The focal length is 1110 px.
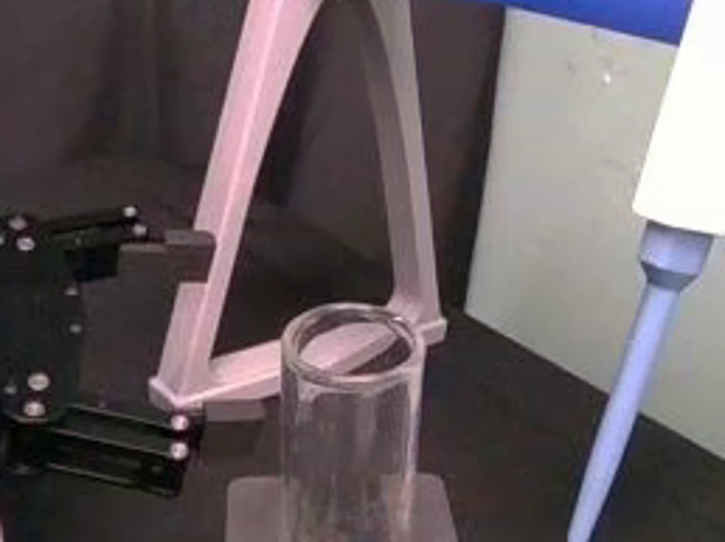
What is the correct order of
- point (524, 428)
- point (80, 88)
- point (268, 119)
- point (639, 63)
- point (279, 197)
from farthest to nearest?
point (279, 197)
point (639, 63)
point (80, 88)
point (524, 428)
point (268, 119)

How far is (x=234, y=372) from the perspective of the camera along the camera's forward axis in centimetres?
53.2

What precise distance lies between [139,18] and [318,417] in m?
0.73

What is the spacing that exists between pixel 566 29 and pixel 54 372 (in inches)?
27.26

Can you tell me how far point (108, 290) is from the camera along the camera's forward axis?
63.4 cm

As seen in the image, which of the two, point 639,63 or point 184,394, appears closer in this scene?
point 184,394

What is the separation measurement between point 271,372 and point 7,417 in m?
0.23

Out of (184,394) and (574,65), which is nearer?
(184,394)

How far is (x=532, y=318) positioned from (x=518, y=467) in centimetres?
54.7

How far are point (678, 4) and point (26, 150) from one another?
1.953ft

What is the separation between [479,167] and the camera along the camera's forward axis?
104.4cm

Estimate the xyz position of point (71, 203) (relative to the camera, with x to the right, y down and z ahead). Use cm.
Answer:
(-20.4, -4.7, 75.9)

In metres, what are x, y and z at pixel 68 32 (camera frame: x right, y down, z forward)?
(-0.217, -0.176, 0.790)

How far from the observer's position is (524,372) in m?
0.59

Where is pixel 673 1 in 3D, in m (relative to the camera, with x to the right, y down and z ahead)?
(0.092, -0.081, 0.334)

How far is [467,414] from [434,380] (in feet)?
0.11

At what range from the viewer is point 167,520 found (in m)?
0.45

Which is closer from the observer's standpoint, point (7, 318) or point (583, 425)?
point (7, 318)

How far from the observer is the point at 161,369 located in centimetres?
52.3

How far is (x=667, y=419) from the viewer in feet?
3.08

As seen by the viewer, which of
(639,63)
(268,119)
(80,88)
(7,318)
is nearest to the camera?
(7,318)

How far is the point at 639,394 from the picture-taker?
32.9 centimetres

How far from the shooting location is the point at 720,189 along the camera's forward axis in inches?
11.64
